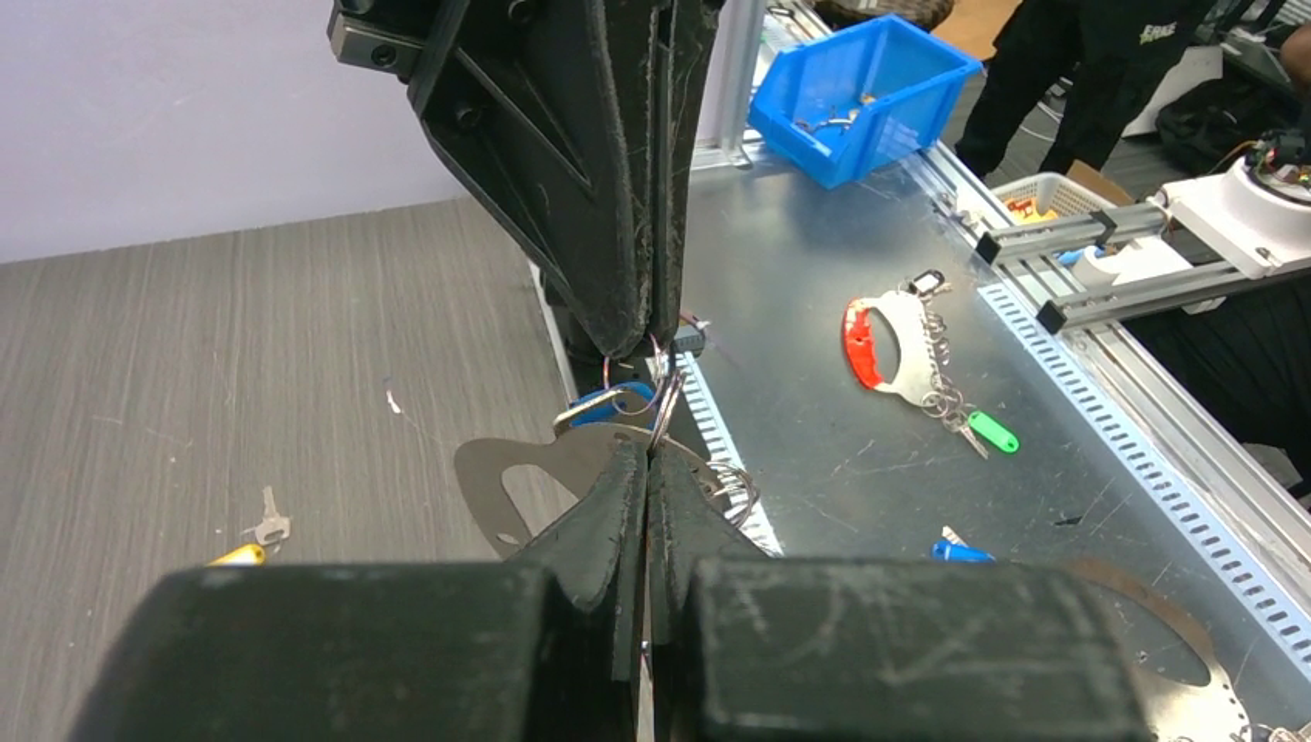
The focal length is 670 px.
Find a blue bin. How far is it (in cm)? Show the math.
Pixel: (880, 61)
Endpoints: (783, 52), (931, 142)
Apparent size = √((931 - 783)² + (142 - 52)²) = 173 px
True size ≈ 23.1 cm
Depth = focal length × true size / apparent size = 670 × 23.1 / 173 = 89.5 cm
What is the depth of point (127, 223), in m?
0.708
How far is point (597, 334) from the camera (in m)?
0.159
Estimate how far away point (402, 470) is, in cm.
55.8
